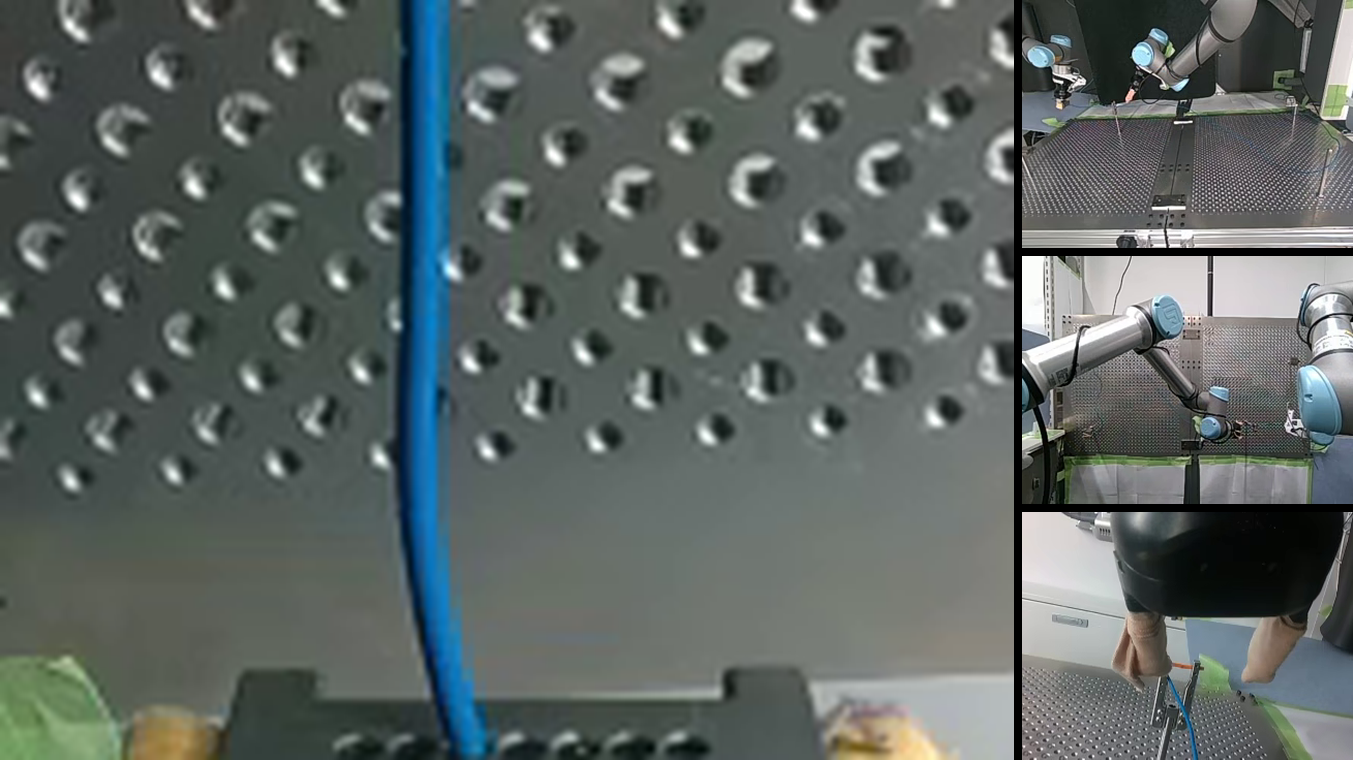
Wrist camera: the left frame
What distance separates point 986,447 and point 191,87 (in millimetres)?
151

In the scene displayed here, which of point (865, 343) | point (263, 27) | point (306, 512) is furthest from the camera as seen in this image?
point (306, 512)

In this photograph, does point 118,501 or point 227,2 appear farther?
point 118,501

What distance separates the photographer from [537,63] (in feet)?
0.939

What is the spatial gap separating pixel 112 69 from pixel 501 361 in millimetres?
81

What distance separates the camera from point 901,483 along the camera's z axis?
333 millimetres

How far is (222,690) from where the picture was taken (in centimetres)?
37.5

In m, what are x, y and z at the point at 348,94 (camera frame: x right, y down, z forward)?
(-0.025, -0.045, 0.292)

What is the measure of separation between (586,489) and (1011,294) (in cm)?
8.3

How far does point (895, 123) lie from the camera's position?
0.946ft

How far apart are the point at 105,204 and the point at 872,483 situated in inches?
5.67

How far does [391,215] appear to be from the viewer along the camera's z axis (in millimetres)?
309

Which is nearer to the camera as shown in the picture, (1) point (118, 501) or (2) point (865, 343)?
(2) point (865, 343)

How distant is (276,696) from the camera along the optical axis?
114mm

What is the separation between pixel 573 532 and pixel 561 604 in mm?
20

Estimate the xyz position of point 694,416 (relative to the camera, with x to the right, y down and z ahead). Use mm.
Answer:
(34, 7, 326)

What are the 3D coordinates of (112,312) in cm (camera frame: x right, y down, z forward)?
(-6.8, -1.1, 31.8)

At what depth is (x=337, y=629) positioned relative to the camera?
0.363 m

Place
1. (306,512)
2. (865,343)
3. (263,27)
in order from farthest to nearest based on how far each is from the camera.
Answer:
(306,512) > (865,343) > (263,27)

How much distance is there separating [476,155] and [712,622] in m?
0.113

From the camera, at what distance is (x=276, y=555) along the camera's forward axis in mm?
352

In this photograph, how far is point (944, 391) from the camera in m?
0.319
